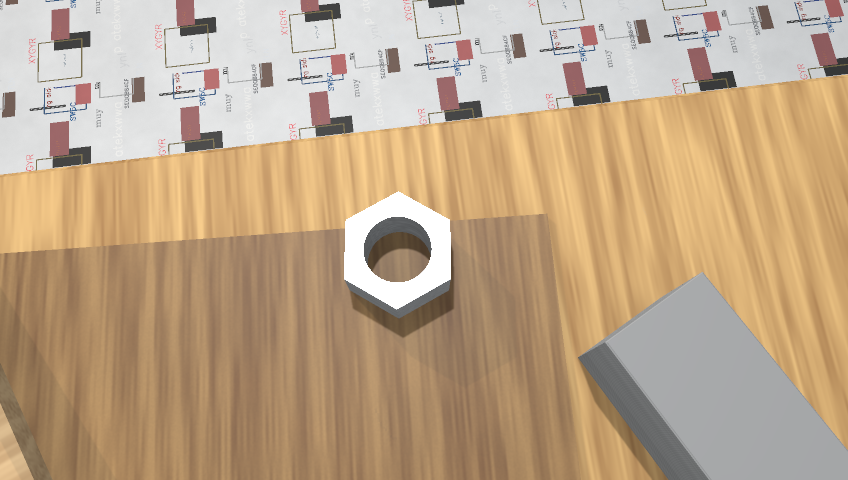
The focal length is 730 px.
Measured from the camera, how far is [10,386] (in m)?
0.227

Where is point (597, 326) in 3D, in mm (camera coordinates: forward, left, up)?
(234, -56, -28)

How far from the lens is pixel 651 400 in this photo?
0.191 m

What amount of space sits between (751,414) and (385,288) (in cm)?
10.6

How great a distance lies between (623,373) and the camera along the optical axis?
0.647 feet

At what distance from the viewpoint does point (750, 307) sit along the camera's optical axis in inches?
9.26

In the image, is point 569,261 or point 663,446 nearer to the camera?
point 663,446

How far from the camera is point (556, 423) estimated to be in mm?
223

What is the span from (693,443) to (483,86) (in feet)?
2.654

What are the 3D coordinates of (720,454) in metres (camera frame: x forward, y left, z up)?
(0.187, -0.076, -0.055)

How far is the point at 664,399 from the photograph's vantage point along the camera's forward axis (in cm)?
19.1

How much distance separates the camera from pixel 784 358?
0.757ft

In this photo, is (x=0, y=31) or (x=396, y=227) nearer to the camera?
(x=396, y=227)

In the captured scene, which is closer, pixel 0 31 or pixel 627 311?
pixel 627 311

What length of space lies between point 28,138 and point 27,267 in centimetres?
81.0

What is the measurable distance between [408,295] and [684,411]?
0.082 metres

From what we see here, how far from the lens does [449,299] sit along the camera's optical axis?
234 millimetres
